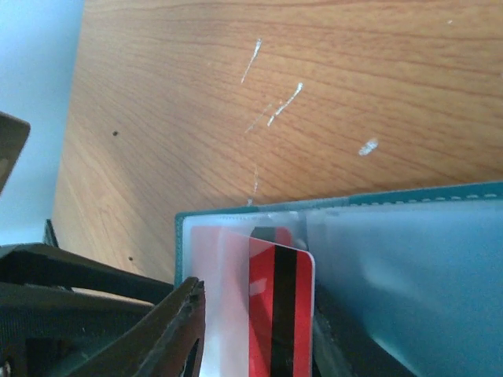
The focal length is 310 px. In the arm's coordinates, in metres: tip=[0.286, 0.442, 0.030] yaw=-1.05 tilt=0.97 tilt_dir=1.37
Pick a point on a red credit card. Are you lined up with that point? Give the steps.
Red credit card: pixel (281, 270)
Where the gripper would land if it went straight down: (261, 290)
Gap right in the image ≈ 0.009 m
Gap up in the image ≈ 0.008 m
Image right, in the arm's axes = (cos(yaw), sin(yaw)) = (cos(-1.05), sin(-1.05)) = (0.498, -0.867)
Image up, in the arm's axes = (-sin(yaw), cos(yaw)) = (0.867, 0.498)
Move = gap right × image right + gap up × image up = 0.009 × (0.498, -0.867) + 0.008 × (0.867, 0.498) = (0.011, -0.004) m
Target = tip + move = (0.286, 0.442) + (0.011, -0.004) = (0.297, 0.438) m
Length of the move = √(0.011² + (-0.004)²) = 0.012 m
Lined up (within 0.02 m)? 0.012 < 0.02, so yes
